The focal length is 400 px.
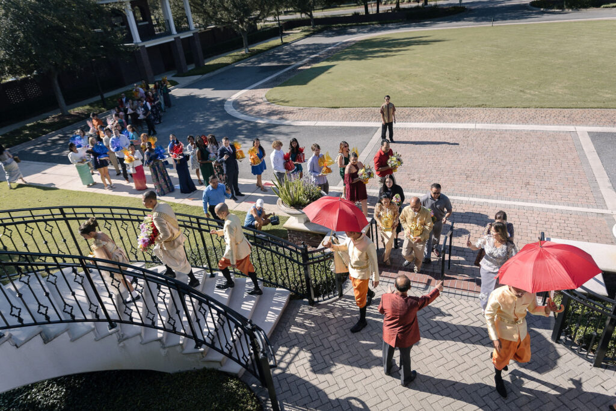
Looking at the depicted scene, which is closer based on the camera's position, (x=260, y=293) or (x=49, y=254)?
(x=49, y=254)

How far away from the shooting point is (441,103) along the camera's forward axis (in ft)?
62.4

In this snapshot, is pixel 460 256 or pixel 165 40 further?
pixel 165 40

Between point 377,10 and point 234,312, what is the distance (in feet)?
180

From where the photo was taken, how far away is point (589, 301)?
5426 mm

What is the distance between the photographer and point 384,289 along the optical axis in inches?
304

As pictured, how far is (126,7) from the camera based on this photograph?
26.4 m

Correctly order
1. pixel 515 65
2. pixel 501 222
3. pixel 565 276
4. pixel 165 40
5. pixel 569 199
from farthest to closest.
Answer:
pixel 165 40, pixel 515 65, pixel 569 199, pixel 501 222, pixel 565 276

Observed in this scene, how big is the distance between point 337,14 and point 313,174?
5830 cm

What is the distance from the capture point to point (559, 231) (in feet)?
30.4

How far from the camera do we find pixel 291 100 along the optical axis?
73.0 ft

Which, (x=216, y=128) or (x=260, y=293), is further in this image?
(x=216, y=128)

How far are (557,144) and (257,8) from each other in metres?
30.4

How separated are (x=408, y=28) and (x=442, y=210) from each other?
39.9m

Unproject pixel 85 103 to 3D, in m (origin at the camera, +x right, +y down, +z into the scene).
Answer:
(-14.88, -6.83, 26.77)

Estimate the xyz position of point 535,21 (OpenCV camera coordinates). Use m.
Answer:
(21.08, -17.04, 37.12)

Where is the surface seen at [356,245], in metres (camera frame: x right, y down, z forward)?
(0.74, 0.62, 6.12)

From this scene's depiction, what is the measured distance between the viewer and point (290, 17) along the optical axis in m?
70.8

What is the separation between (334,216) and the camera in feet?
20.5

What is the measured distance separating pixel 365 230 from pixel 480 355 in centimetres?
286

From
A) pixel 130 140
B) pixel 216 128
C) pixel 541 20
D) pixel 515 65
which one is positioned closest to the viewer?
pixel 130 140

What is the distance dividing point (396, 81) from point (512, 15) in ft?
87.3

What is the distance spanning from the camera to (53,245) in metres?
10.6
